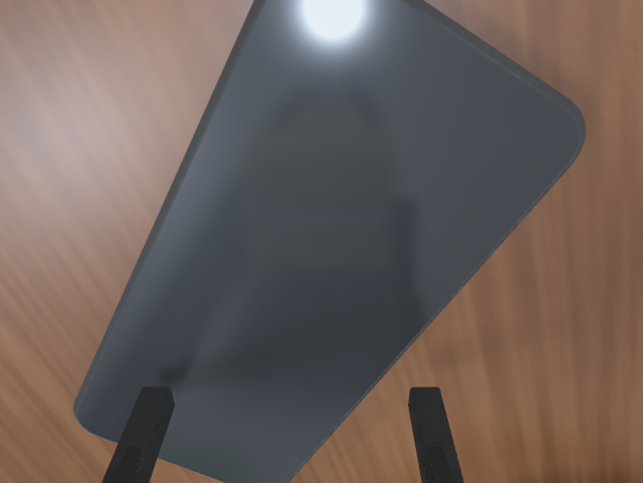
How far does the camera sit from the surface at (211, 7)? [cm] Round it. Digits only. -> 9
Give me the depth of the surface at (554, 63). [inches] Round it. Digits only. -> 4
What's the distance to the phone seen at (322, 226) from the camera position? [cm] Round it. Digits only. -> 10
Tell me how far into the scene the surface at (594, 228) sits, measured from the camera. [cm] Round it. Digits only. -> 11
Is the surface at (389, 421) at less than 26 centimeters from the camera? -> yes
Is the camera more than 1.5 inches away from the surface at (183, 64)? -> yes
